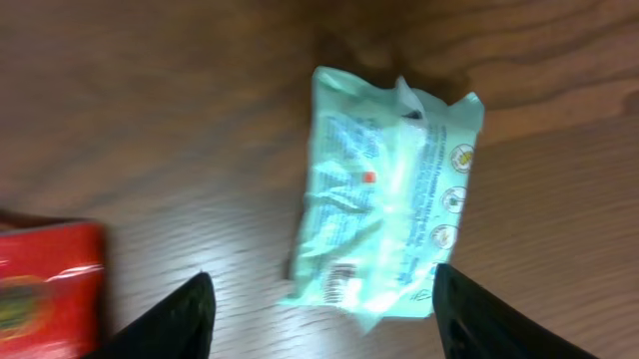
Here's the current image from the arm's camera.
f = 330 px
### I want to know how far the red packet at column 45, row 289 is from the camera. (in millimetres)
Depth: 154 mm.

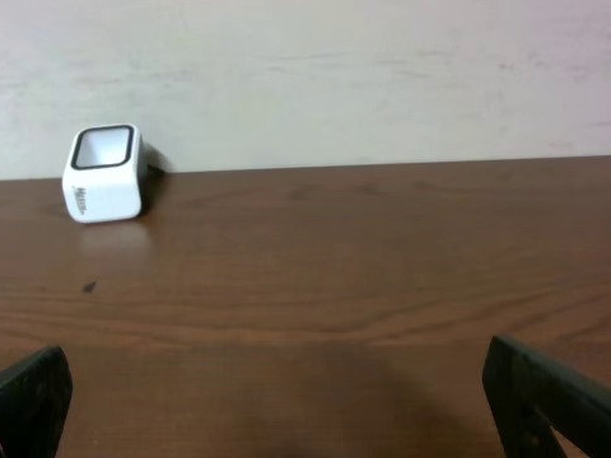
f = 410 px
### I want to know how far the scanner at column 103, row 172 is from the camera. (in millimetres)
Depth: 460 mm.

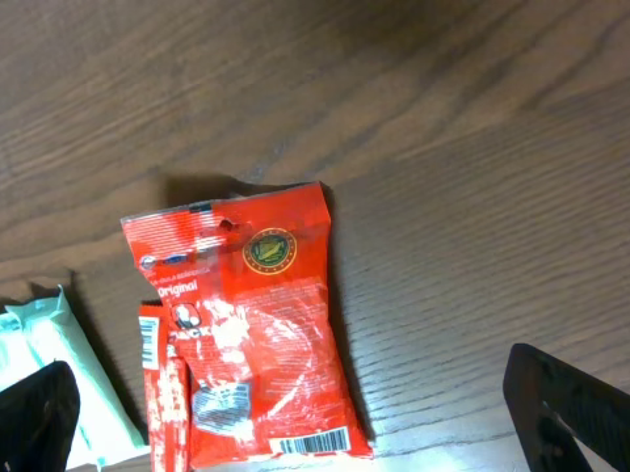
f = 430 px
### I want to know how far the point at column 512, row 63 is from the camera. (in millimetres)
Depth: 227 mm.

